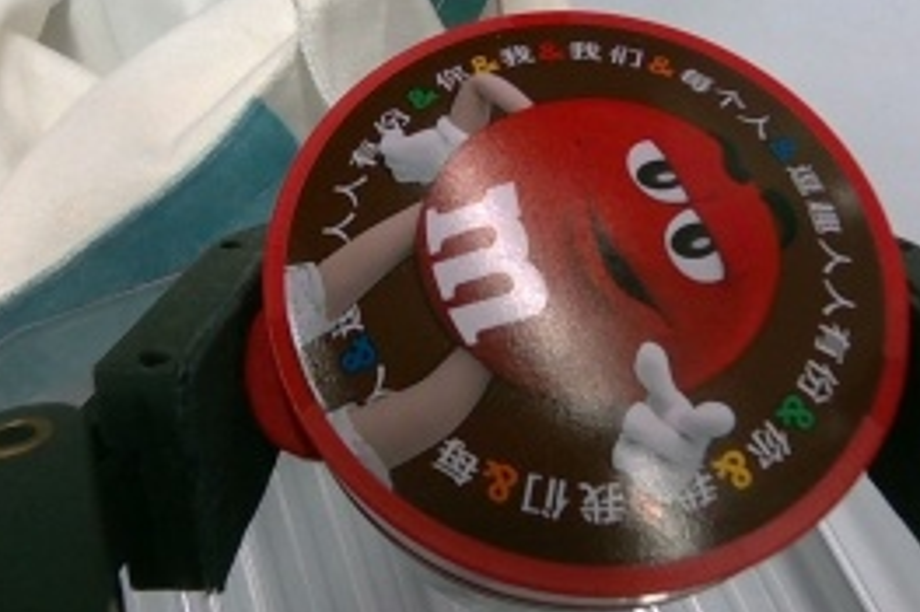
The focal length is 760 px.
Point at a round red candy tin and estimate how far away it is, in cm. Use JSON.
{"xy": [589, 302], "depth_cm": 7.7}
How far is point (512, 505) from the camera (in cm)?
6.8
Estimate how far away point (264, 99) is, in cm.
14.9
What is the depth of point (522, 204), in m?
0.082
